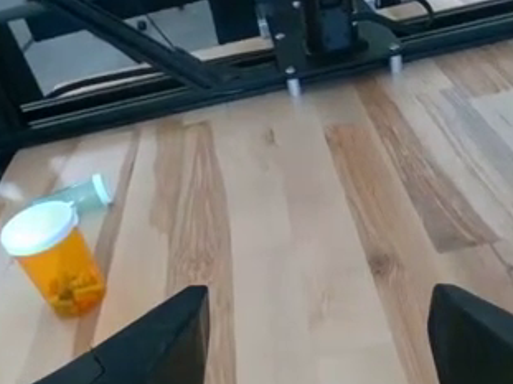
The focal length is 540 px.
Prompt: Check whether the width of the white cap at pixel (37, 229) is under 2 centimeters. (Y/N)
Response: N

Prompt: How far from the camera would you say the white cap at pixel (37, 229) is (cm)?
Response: 32.4

